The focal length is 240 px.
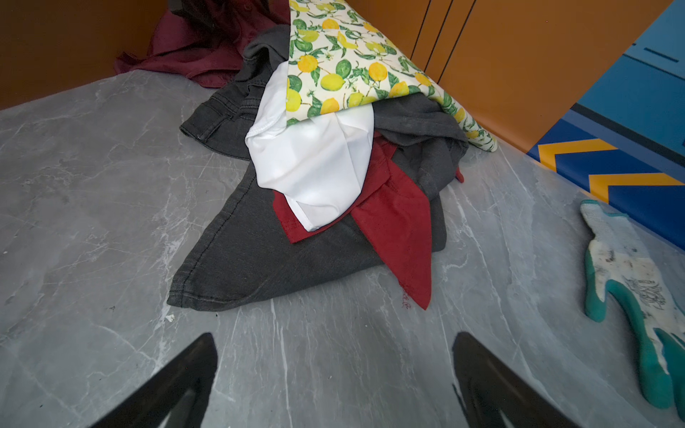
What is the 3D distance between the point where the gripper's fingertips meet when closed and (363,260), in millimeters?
145

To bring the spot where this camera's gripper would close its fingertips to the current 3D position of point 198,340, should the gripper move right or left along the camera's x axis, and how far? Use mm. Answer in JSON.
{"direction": "left", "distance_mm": 48}

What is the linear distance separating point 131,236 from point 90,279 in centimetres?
4.8

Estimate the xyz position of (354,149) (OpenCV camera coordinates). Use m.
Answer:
(0.020, -0.056, 0.249)

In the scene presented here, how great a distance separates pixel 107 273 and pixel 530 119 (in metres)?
0.613

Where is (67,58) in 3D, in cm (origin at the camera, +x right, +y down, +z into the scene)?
(-43.2, -22.6, 38.8)

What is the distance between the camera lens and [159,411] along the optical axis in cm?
6.6

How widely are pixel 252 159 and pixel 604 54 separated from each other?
18.52 inches

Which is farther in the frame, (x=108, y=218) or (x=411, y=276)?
(x=108, y=218)

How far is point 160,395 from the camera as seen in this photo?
66 millimetres

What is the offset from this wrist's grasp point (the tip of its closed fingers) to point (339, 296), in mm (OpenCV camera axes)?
(6, 35, 151)

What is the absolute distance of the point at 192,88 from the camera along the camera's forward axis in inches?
15.86

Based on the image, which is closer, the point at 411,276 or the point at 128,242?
the point at 411,276

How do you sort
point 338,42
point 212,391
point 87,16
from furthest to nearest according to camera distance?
point 87,16 > point 338,42 > point 212,391

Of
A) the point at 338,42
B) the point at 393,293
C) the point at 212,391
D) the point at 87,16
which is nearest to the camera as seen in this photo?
the point at 212,391

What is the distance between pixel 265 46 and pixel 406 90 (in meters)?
0.198

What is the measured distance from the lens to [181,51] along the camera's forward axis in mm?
401

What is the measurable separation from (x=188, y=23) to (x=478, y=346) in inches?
20.61

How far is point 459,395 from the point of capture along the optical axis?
0.695ft

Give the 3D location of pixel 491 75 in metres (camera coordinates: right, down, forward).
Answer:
(0.270, -0.213, 0.413)

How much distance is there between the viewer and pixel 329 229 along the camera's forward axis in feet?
0.872

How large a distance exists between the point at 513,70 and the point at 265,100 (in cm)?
39.7

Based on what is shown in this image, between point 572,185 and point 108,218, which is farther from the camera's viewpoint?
point 572,185

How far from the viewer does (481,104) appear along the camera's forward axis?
0.446 meters

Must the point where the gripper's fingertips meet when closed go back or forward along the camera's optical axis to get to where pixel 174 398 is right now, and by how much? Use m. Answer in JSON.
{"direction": "back", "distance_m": 0.023}

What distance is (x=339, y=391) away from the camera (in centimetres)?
20.5

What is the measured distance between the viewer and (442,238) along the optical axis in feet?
0.892
